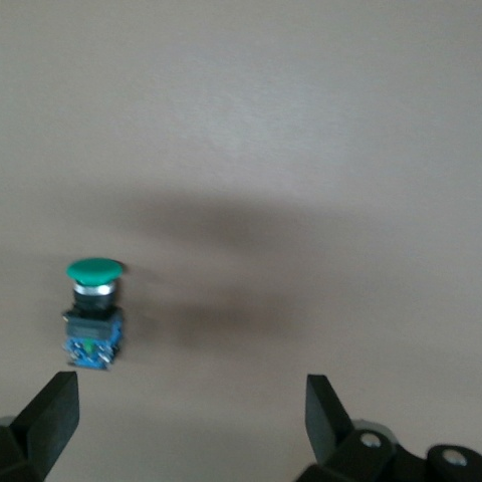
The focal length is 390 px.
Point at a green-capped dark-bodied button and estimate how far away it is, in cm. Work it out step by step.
Position in the image: (90, 271)
Opposite edges: (66, 272), (122, 272)
Size in the image = 122 - 66 = 56 px
True size ≈ 3.8 cm
Distance from the camera = focal length · true size / size in the image = 390 · 3.8 / 56 = 26.5 cm
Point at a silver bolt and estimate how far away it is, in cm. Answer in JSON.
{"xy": [452, 456], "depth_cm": 9.5}
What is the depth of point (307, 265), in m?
0.292
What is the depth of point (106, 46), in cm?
26.9
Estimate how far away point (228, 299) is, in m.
0.301
